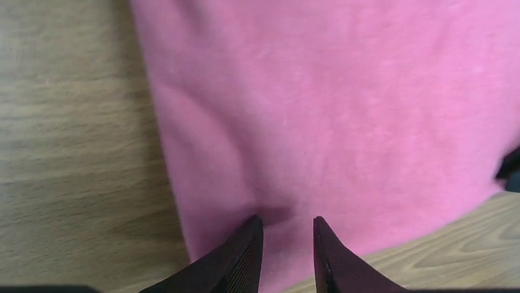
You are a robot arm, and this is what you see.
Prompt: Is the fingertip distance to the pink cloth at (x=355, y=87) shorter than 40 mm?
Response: No.

